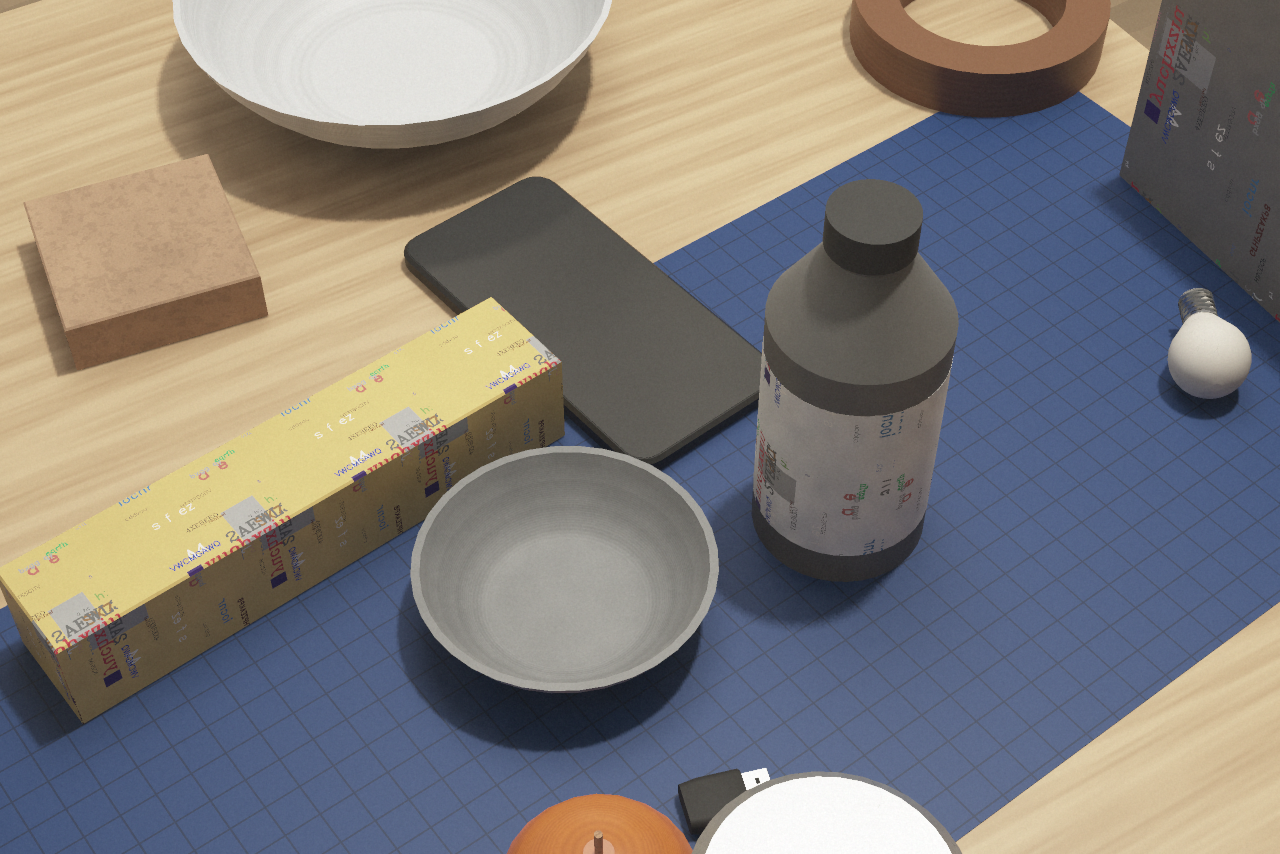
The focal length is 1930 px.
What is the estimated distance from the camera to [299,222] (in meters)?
0.810

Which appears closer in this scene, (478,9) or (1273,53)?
(1273,53)

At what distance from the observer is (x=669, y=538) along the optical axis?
0.679 metres

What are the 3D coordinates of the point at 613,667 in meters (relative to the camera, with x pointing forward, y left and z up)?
(0.651, 0.009, -0.081)

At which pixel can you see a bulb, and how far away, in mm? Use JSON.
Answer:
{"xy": [1207, 349], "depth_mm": 722}

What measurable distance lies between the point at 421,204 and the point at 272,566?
0.702ft

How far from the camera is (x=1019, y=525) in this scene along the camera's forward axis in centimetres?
70.2

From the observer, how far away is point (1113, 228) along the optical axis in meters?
0.807

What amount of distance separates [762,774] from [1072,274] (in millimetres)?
276

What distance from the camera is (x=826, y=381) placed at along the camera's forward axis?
61.1 centimetres

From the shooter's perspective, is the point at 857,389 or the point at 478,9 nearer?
the point at 857,389

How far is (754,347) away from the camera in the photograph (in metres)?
0.751

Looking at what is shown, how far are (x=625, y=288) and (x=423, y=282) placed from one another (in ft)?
0.271

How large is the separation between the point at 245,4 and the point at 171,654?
0.347 metres

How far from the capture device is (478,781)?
631mm

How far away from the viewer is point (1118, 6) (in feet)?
7.929

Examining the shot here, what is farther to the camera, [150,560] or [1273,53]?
[1273,53]

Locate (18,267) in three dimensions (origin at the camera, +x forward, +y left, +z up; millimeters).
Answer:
(791, 255, 65)
